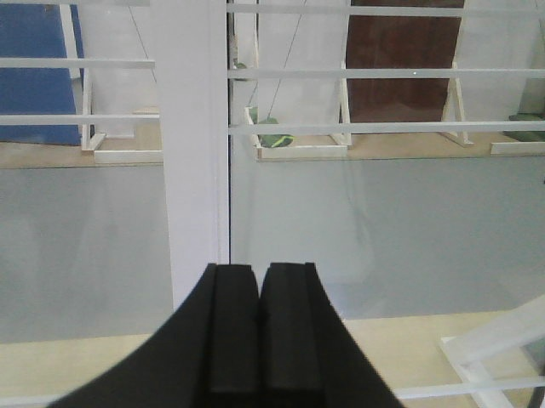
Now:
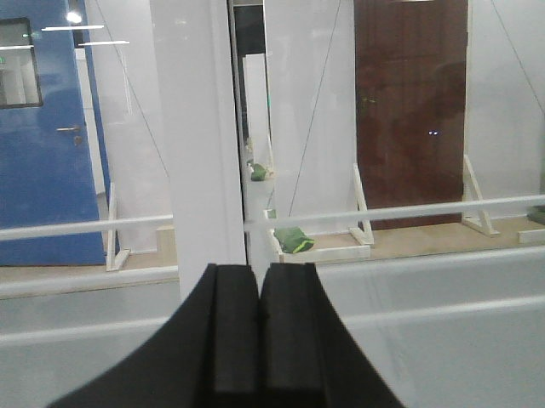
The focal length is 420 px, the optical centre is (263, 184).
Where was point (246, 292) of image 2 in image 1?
on the gripper
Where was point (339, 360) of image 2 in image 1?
on the gripper
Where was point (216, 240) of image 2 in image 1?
[200, 12]
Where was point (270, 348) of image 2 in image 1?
on the gripper
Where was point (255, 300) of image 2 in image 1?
on the gripper
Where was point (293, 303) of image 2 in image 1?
on the gripper
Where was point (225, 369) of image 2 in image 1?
on the gripper
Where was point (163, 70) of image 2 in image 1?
out of view
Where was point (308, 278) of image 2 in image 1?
on the gripper
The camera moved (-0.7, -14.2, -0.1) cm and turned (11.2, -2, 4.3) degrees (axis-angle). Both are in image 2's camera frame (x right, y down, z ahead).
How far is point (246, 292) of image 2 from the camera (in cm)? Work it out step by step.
Match in image 1: it moves with the camera, so can't triangulate
Estimated depth: about 9.8 cm
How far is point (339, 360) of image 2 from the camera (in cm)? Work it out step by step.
Match in image 1: it moves with the camera, so can't triangulate
Estimated depth: about 7.8 cm
